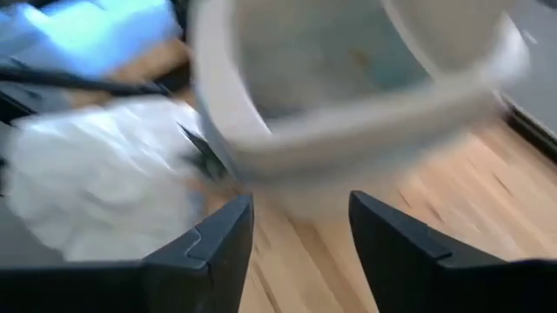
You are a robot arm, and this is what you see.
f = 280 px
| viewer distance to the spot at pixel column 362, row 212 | 9.4 cm |
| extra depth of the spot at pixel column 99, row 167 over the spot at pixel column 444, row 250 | 34.8 cm |
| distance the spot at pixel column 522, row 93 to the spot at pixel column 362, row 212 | 58.7 cm |
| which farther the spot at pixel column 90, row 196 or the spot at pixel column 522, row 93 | The spot at pixel column 522, row 93 |
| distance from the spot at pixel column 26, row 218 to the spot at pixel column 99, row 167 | 15.4 cm |
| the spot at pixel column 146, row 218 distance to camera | 43.2 cm |
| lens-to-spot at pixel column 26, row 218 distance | 43.3 cm |
